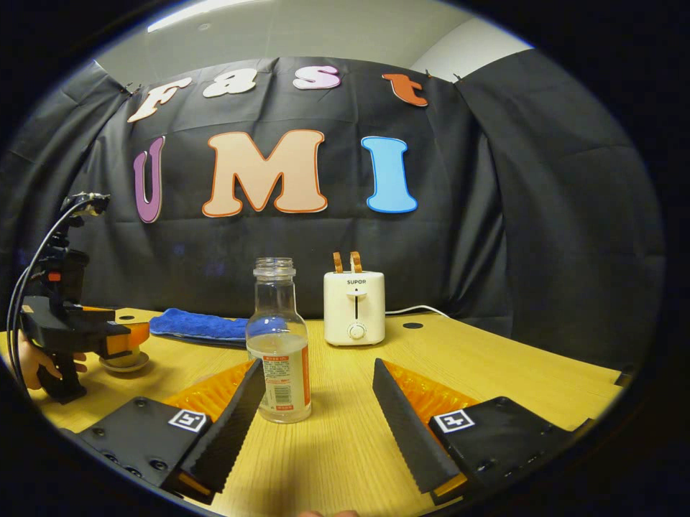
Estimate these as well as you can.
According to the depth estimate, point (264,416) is 19.4 centimeters from the camera.
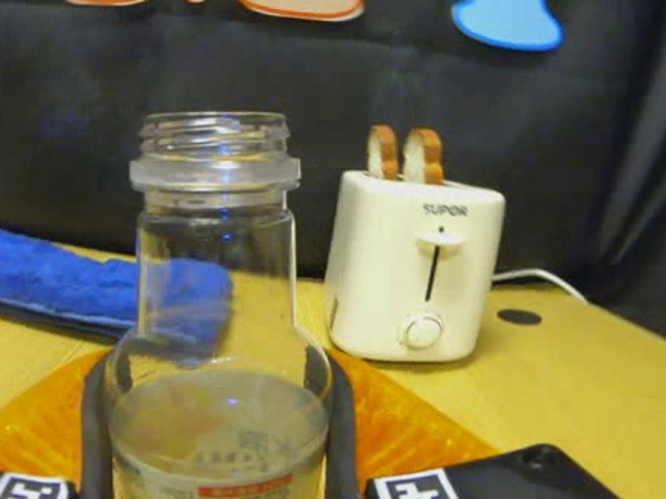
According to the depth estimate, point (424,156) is 49.4 centimeters from the camera.
